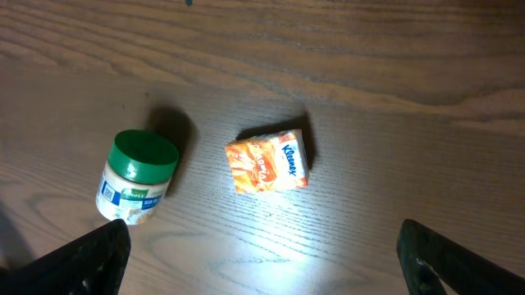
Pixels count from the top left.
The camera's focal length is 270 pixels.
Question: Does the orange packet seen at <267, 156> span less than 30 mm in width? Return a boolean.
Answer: False

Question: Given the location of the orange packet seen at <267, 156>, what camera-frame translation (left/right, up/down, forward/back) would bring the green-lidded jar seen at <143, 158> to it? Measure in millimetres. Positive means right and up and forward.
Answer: 119, 2, -12

